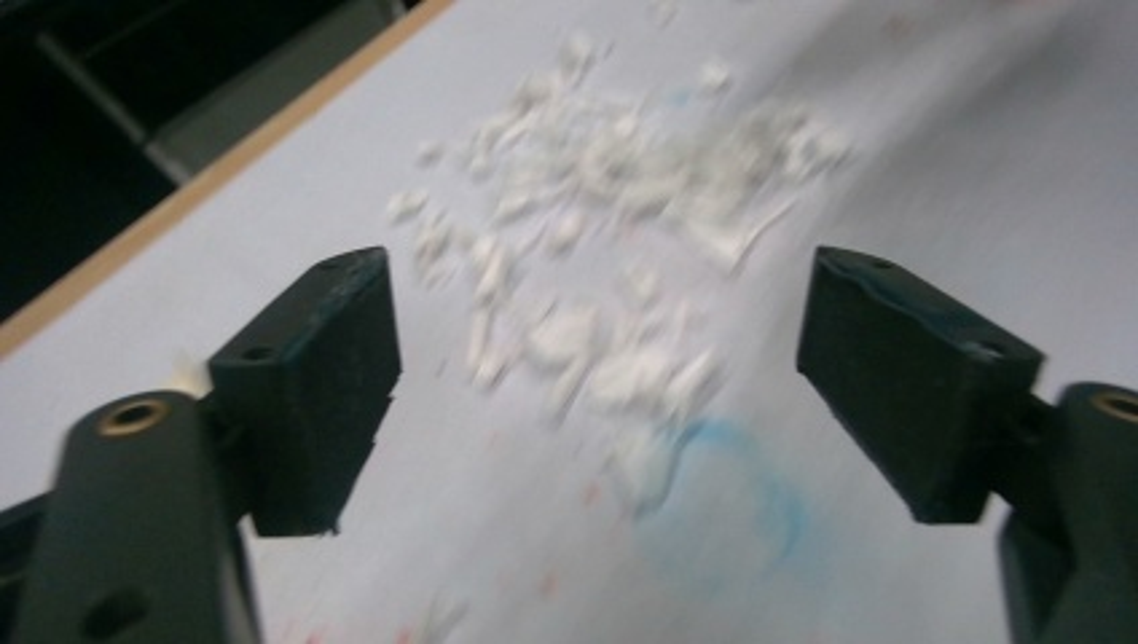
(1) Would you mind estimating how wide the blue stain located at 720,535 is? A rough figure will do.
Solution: 4 cm
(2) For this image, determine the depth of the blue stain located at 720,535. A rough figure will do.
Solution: 16 cm
